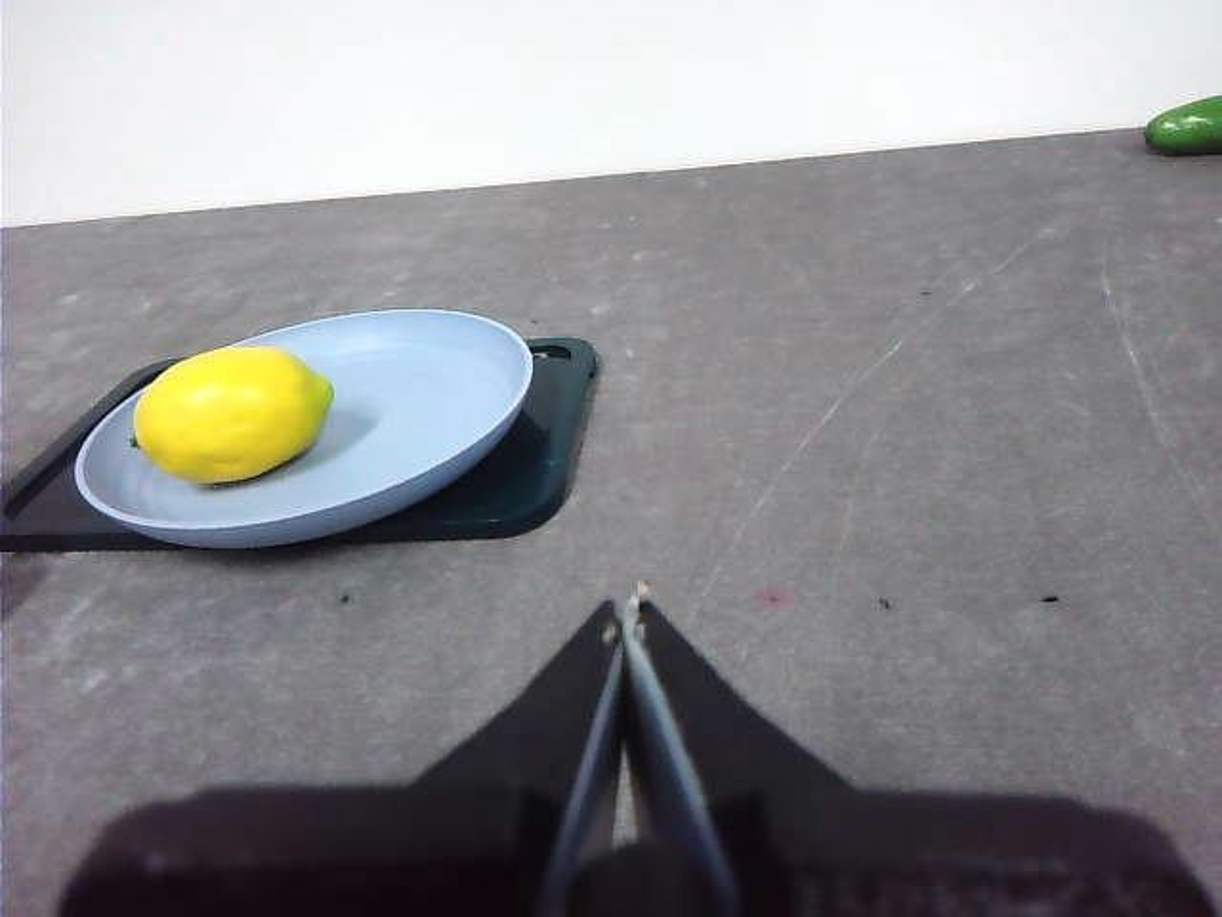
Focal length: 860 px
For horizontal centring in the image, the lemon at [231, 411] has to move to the right.
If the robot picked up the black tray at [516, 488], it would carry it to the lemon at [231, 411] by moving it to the left in the frame.
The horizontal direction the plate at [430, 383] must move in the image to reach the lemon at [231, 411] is left.
